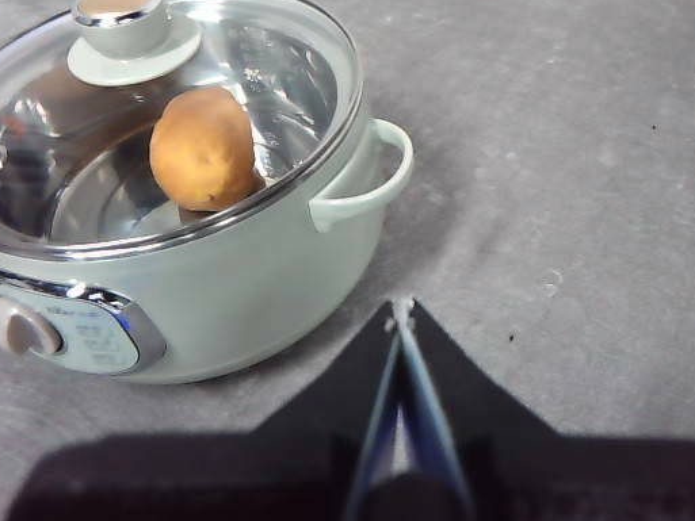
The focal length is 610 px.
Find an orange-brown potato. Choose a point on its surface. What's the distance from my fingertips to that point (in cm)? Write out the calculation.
Where the fingertips would meet: at (400, 316), depth ≈ 13.4 cm
Orange-brown potato: at (202, 146), depth ≈ 36.9 cm
Forward = object depth - fingertip depth = 36.9 - 13.4 = 23.5 cm
Right of the fingertips ≈ -12.0 cm
Down from the fingertips ≈ -5.7 cm
Distance = √(forward² + right² + down²) = √(23.5² + (-12.0)² + (-5.7)²) = 27.0 cm
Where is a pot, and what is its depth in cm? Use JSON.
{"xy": [99, 278], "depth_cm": 27.9}
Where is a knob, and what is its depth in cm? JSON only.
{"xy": [20, 329], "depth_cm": 29.9}
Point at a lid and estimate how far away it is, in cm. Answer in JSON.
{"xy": [57, 183], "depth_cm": 39.1}
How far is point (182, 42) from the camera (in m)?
0.329
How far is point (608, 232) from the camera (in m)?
0.433
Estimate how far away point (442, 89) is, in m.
0.560
